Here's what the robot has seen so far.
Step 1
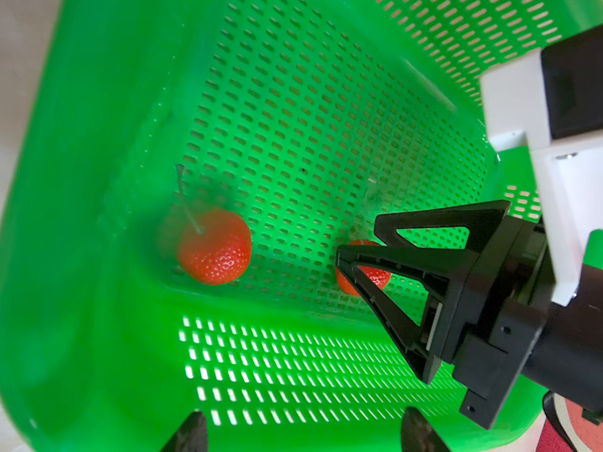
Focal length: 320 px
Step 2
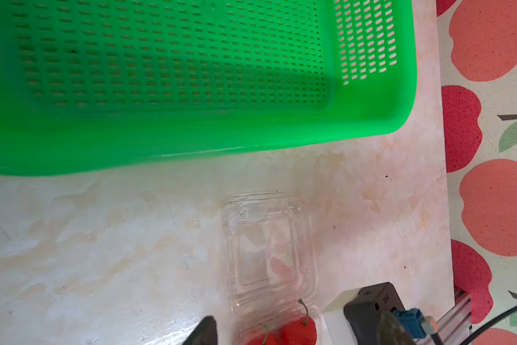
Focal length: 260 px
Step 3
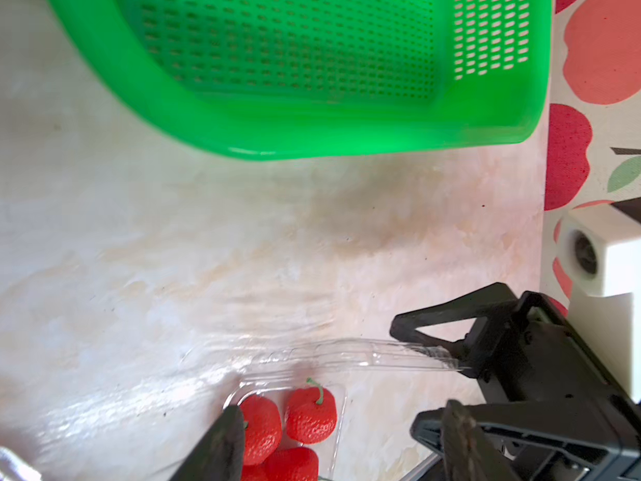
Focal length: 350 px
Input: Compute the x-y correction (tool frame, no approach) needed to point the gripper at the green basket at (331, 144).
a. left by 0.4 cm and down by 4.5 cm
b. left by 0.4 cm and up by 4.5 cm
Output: b
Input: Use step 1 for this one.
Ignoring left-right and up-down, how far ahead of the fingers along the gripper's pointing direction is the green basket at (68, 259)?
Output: 1.4 cm
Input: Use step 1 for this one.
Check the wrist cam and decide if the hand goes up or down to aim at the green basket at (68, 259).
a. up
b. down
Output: a
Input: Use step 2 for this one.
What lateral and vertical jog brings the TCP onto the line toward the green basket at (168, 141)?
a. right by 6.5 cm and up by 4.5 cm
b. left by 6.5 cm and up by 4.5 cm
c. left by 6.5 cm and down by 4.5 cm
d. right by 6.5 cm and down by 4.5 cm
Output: b
